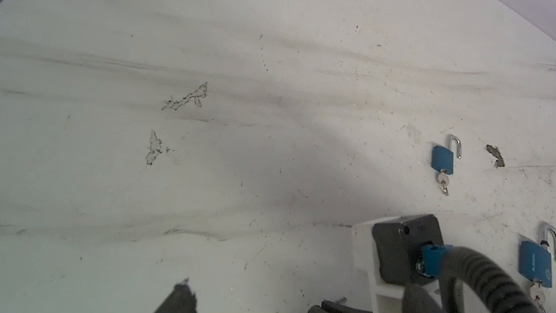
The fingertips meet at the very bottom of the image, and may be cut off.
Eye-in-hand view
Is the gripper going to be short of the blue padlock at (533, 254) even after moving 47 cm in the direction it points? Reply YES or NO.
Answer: NO.
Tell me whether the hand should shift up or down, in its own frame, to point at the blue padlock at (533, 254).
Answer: Down.
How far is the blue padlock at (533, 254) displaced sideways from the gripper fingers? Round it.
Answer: 26 cm to the right.
